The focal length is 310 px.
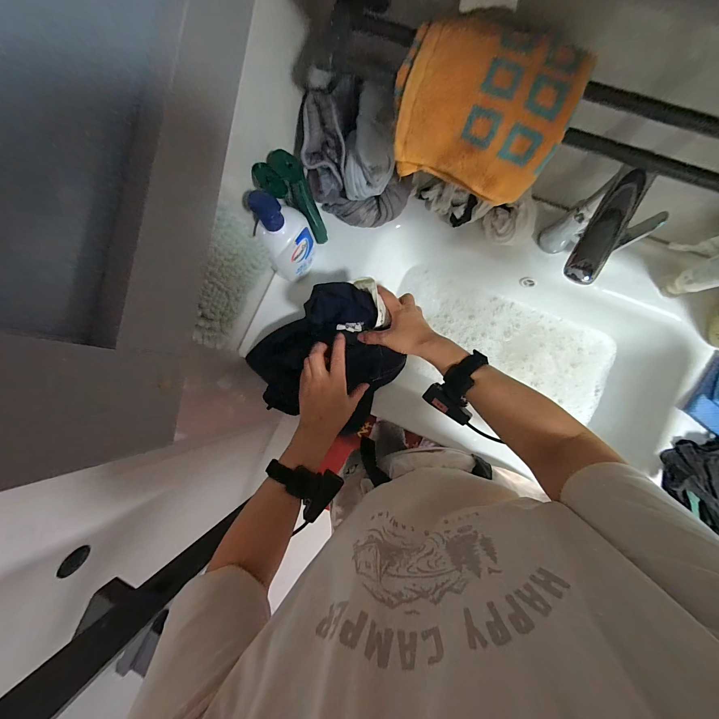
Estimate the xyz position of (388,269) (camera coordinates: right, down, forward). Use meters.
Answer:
(0.059, -0.184, 0.627)

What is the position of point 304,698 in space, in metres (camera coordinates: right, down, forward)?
(-0.030, 0.186, 0.168)

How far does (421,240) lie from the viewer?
2.003 feet

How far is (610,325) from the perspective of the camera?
22.95 inches

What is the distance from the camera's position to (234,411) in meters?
0.70

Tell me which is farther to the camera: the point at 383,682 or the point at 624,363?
the point at 624,363

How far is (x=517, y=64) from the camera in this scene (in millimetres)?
290

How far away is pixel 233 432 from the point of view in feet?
2.31

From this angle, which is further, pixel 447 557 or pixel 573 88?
pixel 573 88

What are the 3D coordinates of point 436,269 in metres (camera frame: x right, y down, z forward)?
(0.158, -0.185, 0.627)

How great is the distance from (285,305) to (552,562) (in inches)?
20.45

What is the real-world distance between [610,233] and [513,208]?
0.18m

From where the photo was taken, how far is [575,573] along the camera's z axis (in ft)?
0.66

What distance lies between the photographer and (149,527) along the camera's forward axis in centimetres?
52.1

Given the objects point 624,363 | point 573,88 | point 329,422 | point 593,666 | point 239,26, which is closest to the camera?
point 593,666

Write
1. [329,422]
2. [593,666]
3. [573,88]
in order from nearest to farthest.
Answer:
[593,666], [573,88], [329,422]

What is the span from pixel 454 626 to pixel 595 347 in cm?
60.5

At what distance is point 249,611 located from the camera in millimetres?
263

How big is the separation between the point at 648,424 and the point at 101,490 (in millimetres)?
856

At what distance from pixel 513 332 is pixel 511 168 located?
0.36m

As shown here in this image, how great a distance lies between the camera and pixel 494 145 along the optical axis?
0.32m

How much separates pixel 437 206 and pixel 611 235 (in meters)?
0.28

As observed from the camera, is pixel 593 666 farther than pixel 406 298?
No
